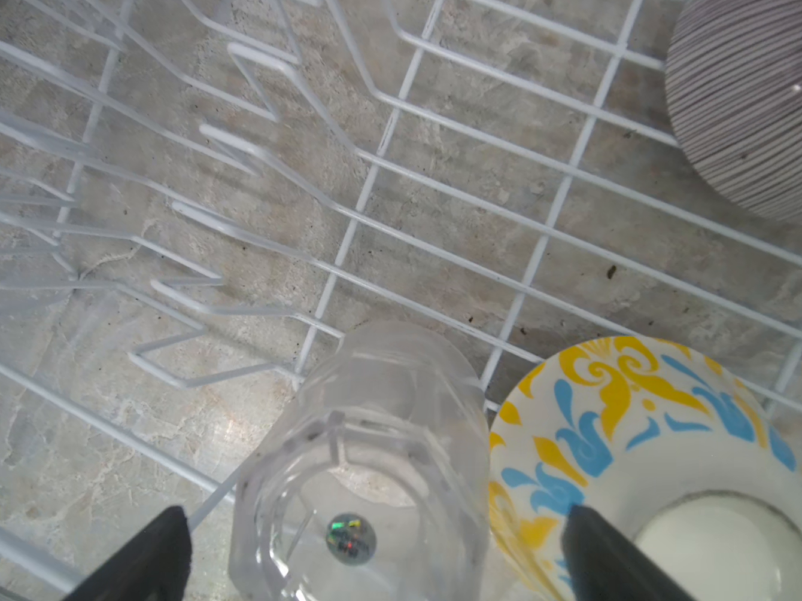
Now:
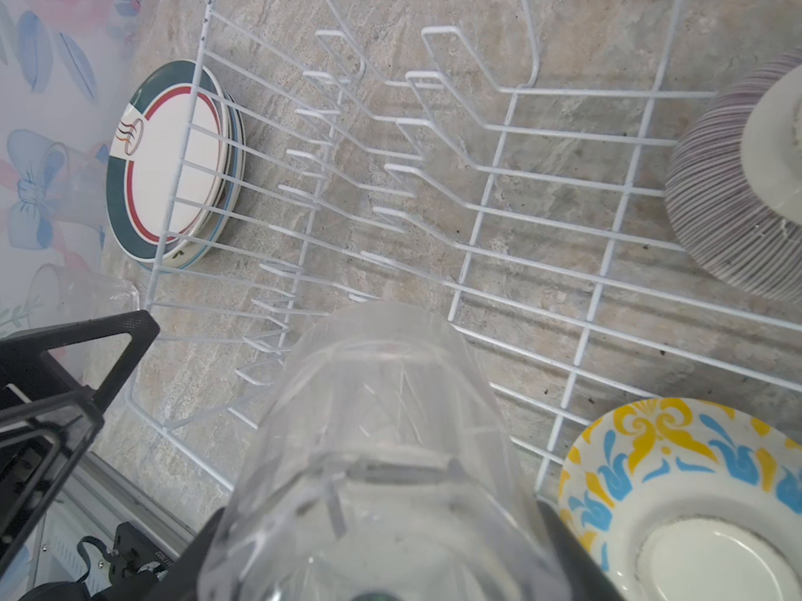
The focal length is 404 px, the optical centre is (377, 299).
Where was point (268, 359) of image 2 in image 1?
[35, 256]
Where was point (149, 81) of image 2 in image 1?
out of view
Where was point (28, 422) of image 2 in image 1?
moved
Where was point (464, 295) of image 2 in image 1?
[381, 178]
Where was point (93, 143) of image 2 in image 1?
out of view
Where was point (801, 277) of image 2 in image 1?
out of view
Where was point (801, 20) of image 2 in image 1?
out of view
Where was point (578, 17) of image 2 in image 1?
out of view
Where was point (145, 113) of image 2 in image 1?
out of view
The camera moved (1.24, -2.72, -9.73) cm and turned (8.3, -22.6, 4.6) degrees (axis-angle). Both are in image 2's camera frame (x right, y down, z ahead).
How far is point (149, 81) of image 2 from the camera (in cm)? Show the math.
In image 1: out of view, so can't triangulate
Depth by eye ≈ 44.2 cm
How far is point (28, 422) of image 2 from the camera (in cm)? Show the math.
In image 1: it moved, so can't triangulate
Depth by eye ≈ 13.9 cm
